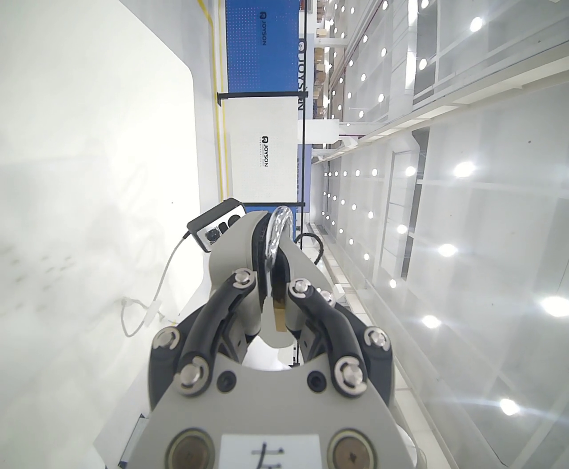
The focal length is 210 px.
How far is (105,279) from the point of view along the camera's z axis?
11.33 inches

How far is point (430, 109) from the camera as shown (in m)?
6.375

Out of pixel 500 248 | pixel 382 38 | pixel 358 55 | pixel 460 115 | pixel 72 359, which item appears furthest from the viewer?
pixel 358 55

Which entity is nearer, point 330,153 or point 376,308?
point 376,308

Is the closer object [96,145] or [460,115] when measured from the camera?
[96,145]

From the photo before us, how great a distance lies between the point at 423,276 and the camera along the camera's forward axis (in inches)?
291.81

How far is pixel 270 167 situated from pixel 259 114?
686 mm

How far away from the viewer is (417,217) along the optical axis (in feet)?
25.409

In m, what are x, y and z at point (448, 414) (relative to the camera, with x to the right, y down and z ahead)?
(5.393, 5.651, 6.040)

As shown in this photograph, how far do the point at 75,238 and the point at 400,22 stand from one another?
11177mm

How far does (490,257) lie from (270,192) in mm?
6472

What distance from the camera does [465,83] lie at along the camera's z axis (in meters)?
5.495

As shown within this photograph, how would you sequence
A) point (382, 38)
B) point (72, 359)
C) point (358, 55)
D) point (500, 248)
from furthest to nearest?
1. point (358, 55)
2. point (382, 38)
3. point (500, 248)
4. point (72, 359)

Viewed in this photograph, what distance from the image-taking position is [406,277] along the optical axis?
27.041ft

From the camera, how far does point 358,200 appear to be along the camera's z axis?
1045.0 centimetres

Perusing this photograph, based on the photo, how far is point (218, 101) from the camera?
2.685 meters

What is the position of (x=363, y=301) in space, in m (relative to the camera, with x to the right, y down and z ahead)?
(4.134, 3.170, 9.934)

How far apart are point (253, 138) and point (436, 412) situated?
31.727ft

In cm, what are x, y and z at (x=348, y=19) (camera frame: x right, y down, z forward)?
(315.9, -946.7, 866.5)

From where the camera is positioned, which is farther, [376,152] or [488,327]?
[376,152]

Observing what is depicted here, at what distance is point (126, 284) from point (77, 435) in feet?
0.666

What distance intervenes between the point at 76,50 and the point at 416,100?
390.83 inches

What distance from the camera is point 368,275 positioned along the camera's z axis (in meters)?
9.982
